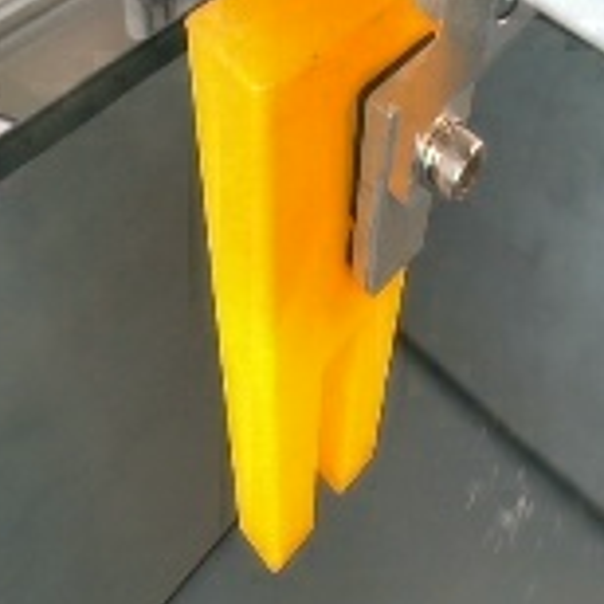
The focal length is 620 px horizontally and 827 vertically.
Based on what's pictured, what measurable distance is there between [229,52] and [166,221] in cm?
28.0

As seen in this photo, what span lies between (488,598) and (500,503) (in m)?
0.053

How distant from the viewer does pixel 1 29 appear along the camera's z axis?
758 millimetres

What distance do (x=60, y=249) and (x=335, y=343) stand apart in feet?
0.766

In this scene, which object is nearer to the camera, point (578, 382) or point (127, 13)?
point (578, 382)

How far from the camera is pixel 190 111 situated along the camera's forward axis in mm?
391

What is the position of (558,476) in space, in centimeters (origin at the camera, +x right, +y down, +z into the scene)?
(17.7, 9.0, 41.8)

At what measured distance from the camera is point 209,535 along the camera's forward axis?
39.3cm

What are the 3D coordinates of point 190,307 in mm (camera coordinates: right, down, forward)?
(-70, 3, 388)

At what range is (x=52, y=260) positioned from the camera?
0.344 metres

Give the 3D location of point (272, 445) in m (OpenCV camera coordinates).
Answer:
(-0.008, 0.030, 0.170)

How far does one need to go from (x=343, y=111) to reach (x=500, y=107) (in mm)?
369

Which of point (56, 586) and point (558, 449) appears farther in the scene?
point (558, 449)

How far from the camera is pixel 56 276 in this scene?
0.345 metres

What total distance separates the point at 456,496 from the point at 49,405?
0.876 feet

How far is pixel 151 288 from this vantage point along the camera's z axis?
37.5 cm

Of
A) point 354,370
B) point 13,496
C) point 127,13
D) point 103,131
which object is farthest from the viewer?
point 127,13

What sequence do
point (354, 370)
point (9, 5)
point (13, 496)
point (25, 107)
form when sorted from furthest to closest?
point (25, 107), point (9, 5), point (13, 496), point (354, 370)

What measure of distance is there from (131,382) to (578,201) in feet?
1.017

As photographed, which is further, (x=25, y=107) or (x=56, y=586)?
(x=25, y=107)

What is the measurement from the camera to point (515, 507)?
416mm

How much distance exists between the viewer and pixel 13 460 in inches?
13.00

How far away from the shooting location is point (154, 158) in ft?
1.240
